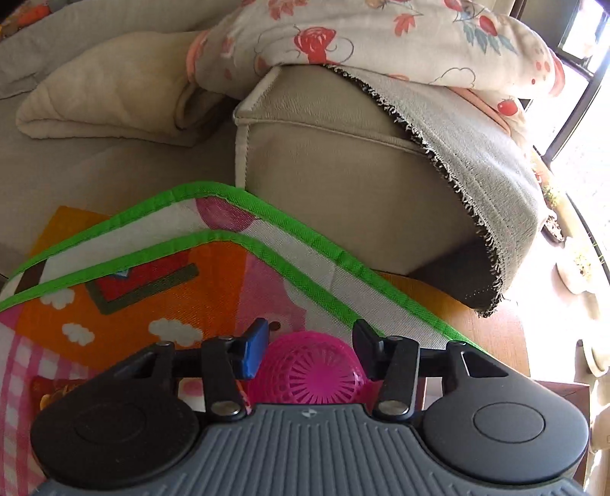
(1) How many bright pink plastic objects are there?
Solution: Just one.
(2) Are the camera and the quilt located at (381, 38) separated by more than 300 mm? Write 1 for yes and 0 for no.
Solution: 0
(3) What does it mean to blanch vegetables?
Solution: Boil briefly, then chill quickly.
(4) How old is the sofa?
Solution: Can't tell from the photo.
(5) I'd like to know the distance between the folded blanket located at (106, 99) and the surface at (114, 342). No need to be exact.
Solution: 348 mm
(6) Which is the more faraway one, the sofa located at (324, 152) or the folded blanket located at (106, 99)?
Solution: the folded blanket
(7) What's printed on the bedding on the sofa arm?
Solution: It has a print of red flowers and leaves.
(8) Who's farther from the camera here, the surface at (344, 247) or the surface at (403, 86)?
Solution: the surface at (344, 247)
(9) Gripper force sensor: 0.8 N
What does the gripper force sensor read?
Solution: The gripper force sensor reads 0.8 N.
